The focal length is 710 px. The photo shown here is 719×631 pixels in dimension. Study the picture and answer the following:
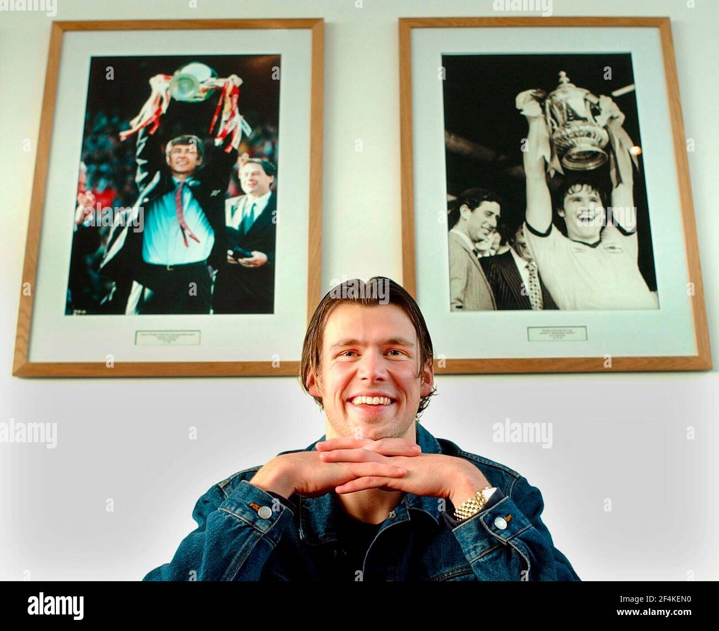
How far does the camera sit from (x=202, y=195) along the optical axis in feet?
5.64

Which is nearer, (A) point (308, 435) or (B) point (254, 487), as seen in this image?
(B) point (254, 487)

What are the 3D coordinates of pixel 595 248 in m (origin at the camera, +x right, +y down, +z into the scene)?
(0.56, -0.16, 1.67)

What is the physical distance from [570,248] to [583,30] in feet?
1.98

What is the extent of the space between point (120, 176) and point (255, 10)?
57 centimetres

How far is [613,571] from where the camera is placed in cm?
149

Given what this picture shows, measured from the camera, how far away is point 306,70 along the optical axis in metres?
1.80

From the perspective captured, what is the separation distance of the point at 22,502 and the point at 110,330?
0.42m

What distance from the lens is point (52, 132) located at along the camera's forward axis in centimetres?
177

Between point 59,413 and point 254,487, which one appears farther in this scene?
point 59,413

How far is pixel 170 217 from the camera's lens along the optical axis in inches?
67.2

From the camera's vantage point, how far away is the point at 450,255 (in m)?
1.66

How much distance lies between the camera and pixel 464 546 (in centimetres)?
98

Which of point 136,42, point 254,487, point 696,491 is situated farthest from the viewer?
point 136,42

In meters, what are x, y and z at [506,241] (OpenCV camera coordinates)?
(0.35, -0.18, 1.67)

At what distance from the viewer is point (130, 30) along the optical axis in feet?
6.05

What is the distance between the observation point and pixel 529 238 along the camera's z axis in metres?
1.68

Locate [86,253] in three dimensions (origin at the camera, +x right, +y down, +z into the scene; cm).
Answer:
(-65, -15, 168)

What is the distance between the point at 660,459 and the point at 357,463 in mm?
849

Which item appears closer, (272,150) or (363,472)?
(363,472)

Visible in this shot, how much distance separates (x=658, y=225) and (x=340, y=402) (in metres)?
0.99

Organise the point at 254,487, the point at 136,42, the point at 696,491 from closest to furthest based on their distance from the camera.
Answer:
the point at 254,487 < the point at 696,491 < the point at 136,42

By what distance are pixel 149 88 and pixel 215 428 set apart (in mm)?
889
